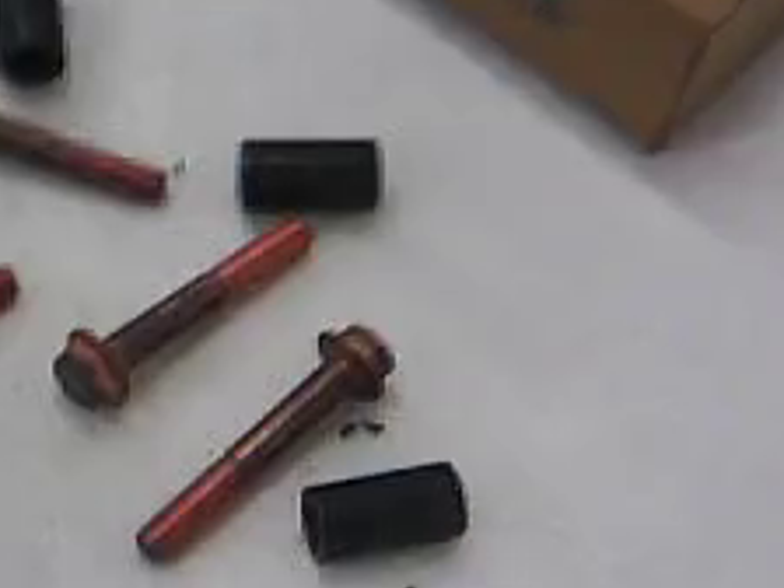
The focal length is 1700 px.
[request] Guess the length of the loose sleeve.
A: 4 cm
B: 7 cm
[reply] A: 4 cm
[request] Would you mind estimating how wide the loose sleeve is?
A: 3 cm
B: 2 cm
[reply] B: 2 cm
